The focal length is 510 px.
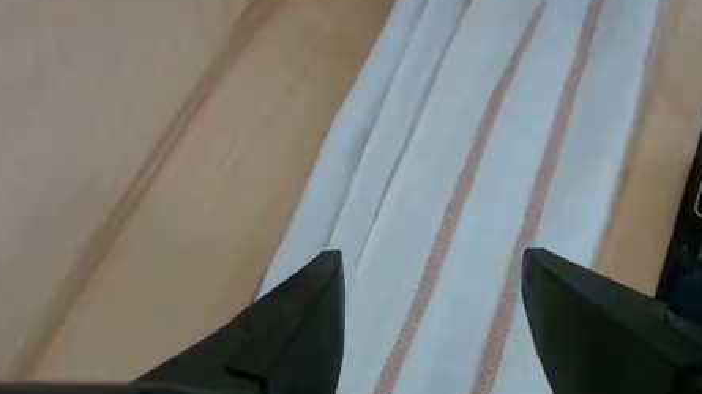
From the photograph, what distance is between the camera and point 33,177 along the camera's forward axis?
138 millimetres

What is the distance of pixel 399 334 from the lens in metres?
0.182

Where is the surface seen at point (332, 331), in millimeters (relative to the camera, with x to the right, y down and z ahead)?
(-3, 24, 91)

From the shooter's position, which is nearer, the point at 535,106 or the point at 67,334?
the point at 67,334

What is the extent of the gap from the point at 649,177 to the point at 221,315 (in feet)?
0.715

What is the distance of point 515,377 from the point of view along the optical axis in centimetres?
20.5

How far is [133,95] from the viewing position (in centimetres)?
14.9

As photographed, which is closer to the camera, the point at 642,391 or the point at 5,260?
the point at 642,391

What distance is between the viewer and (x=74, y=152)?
0.142m

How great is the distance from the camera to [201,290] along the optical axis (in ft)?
0.505

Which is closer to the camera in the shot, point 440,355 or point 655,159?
point 440,355

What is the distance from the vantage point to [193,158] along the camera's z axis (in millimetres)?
155

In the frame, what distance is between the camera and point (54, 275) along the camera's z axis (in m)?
0.138

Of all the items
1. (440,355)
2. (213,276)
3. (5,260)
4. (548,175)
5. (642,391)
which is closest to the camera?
(642,391)

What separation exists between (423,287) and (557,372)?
101 millimetres

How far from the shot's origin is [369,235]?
0.585 feet

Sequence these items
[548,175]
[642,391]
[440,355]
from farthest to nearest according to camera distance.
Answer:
[548,175] → [440,355] → [642,391]

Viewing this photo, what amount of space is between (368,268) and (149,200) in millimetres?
73

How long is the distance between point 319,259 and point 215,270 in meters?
0.066

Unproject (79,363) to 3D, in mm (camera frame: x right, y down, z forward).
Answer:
(-72, 44, 140)

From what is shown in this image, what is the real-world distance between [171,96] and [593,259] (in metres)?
0.191

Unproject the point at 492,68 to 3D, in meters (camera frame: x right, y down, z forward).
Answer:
(0.059, -0.053, 0.208)

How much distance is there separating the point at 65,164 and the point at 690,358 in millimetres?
145
